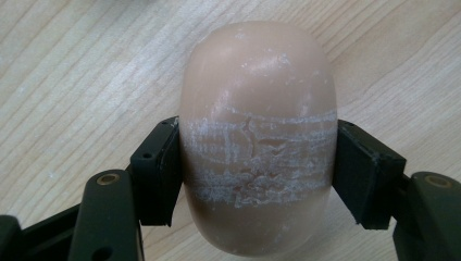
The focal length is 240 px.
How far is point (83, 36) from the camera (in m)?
0.11
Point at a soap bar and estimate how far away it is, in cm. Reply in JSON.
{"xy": [258, 121], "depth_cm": 6.5}
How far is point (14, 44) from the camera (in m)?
0.11
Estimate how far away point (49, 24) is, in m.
0.11
